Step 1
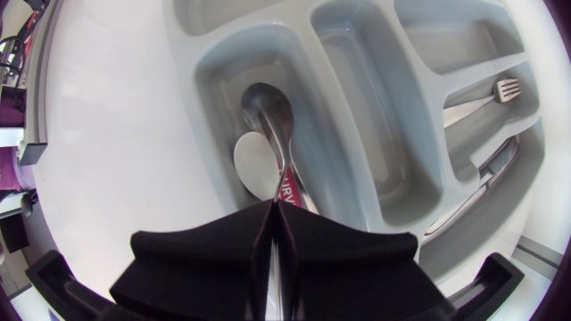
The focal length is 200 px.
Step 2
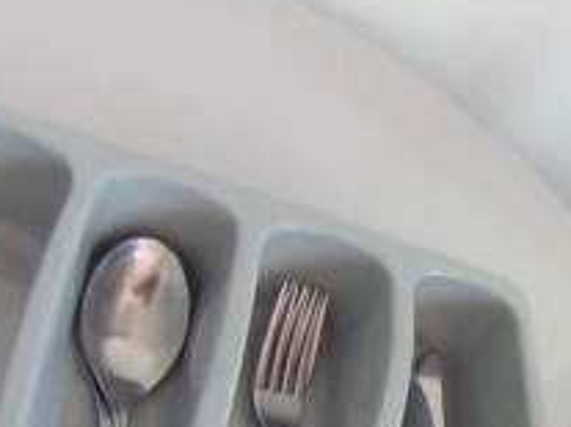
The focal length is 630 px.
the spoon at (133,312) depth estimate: 23 centimeters
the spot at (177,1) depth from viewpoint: 41 centimeters
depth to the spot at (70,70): 33 centimeters
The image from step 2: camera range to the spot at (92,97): 33 centimeters
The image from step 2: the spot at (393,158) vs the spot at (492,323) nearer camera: the spot at (492,323)
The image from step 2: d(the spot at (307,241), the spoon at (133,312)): 7 centimeters
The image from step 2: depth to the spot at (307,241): 25 centimeters
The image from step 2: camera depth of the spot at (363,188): 37 centimeters
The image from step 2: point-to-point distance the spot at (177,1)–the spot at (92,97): 12 centimeters
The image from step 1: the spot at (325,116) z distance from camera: 9 centimeters
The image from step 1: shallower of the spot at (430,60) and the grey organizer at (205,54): the grey organizer at (205,54)
